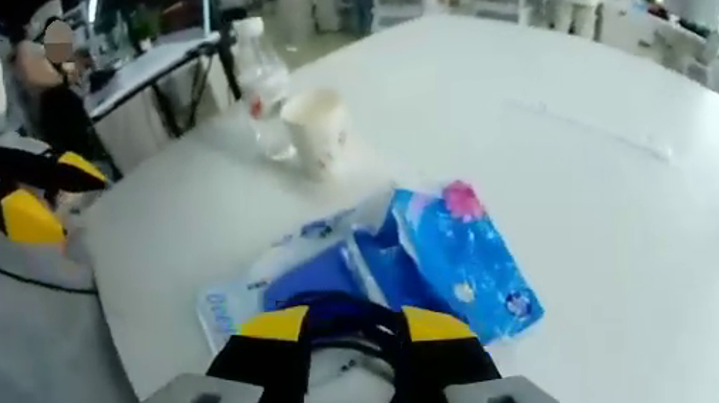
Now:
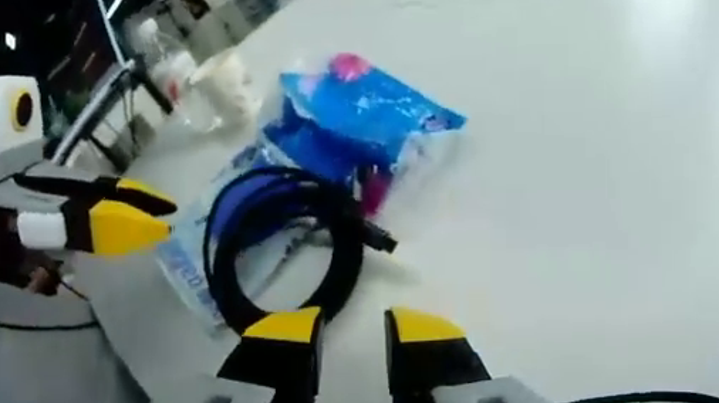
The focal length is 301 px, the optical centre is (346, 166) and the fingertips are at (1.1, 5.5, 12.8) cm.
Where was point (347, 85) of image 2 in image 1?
[452, 222]
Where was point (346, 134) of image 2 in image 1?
[440, 293]
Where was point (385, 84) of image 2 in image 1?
[490, 236]
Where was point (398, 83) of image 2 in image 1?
[500, 239]
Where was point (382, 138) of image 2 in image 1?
[468, 309]
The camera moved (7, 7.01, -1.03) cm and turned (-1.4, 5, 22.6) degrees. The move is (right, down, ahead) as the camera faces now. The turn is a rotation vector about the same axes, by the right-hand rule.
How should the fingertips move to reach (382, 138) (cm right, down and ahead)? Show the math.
In image 1: (468, 309)
Lens distortion: too large to triangulate
Estimated depth: about 16.6 cm
Right of the camera = (x - centre x) * depth / focal length = (382 - 346) * 16.6 / 301 = 2.0 cm
Down from the camera = (y - centre y) * depth / focal length = (138 - 166) * 16.6 / 301 = -1.5 cm
From the fingertips = (right, down, depth) - fingertips = (2.0, -1.5, 16.6) - (1.1, 5.5, 12.8) = (0.9, -7.0, 3.8) cm
Between the fingers? no
